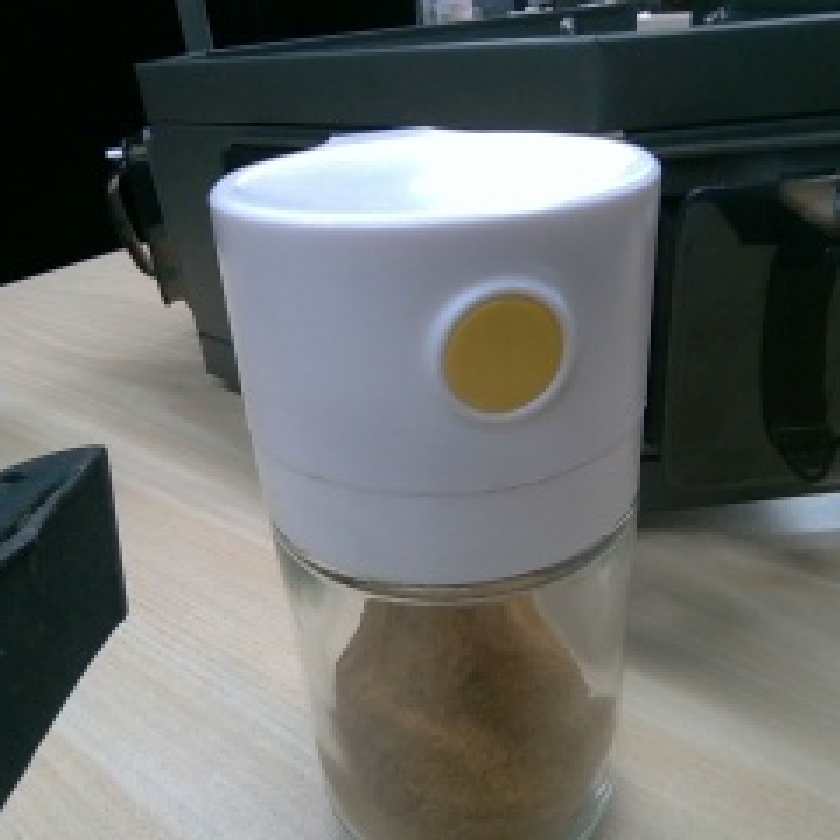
Measured from the camera, the round yellow button is 3.3 in away.
The round yellow button is approximately 0.5 in in width.
